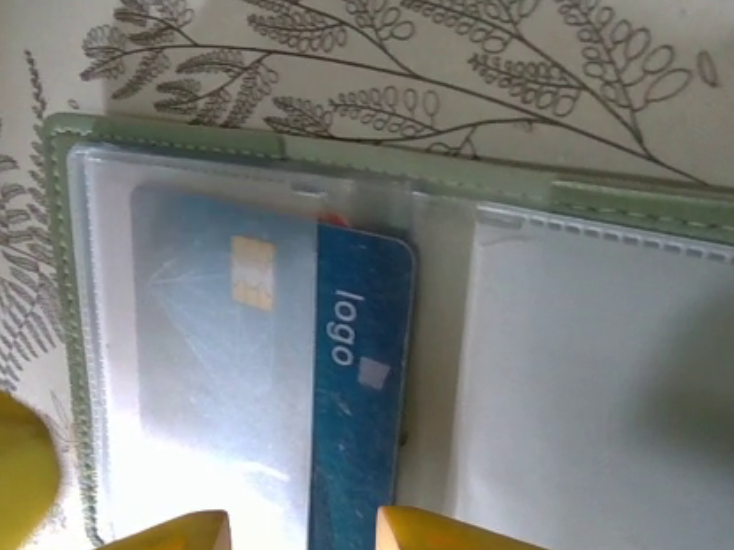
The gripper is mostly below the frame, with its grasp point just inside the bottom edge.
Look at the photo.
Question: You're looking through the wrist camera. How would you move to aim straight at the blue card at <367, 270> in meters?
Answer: 0.010 m to the right, then 0.029 m up

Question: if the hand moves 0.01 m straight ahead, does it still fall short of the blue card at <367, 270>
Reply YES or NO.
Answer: YES

